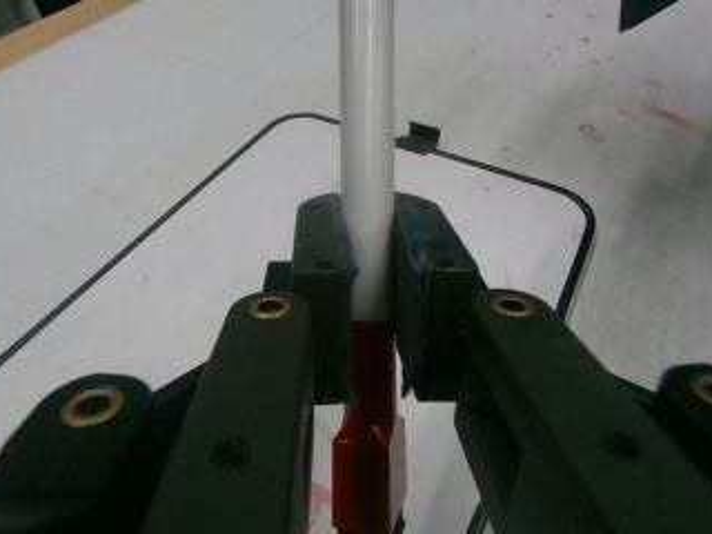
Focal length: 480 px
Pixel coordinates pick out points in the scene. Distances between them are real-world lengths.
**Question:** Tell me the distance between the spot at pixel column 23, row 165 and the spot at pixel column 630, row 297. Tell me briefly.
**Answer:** Best guess: 28.3 centimeters.

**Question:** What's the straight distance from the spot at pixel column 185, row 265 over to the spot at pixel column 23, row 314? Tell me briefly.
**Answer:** approx 6.3 centimeters

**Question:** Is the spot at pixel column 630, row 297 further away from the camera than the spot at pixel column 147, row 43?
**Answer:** No.

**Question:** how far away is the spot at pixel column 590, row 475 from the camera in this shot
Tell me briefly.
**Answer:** Looks like 4.5 centimeters.

